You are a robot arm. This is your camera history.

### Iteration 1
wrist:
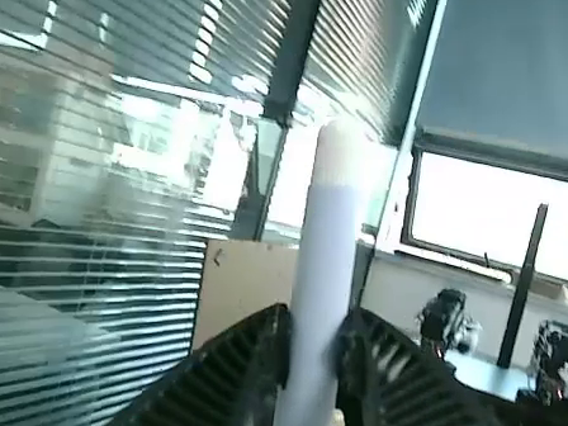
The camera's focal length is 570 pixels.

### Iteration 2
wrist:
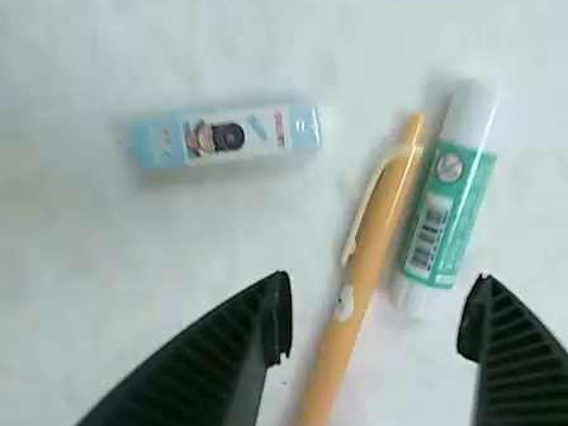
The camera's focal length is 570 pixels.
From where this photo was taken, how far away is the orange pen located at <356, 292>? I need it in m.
Around 0.21m.
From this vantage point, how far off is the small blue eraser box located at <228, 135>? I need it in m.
Around 0.21m.
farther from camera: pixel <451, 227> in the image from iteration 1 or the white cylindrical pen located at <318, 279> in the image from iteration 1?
Pixel <451, 227> in the image from iteration 1.
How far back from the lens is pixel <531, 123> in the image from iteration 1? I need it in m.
Around 1.89m.
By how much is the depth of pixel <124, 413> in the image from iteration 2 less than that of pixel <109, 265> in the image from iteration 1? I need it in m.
0.87m.
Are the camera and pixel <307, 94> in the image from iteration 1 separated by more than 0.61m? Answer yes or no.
Yes.
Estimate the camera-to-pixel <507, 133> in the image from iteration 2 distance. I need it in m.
Around 0.20m.
